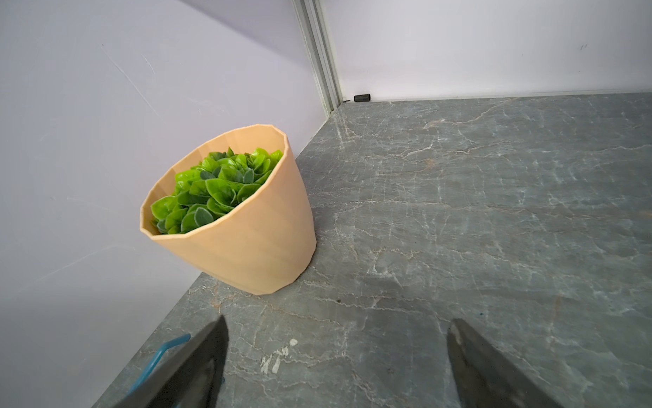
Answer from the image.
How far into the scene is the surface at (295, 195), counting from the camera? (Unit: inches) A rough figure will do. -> 8 in
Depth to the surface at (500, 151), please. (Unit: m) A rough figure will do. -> 0.29 m
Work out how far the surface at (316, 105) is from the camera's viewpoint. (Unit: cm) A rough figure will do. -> 51 cm
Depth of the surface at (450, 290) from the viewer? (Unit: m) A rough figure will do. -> 0.20 m
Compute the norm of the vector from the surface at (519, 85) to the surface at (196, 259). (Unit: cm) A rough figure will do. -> 50 cm
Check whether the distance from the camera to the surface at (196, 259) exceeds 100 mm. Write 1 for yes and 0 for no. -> 1
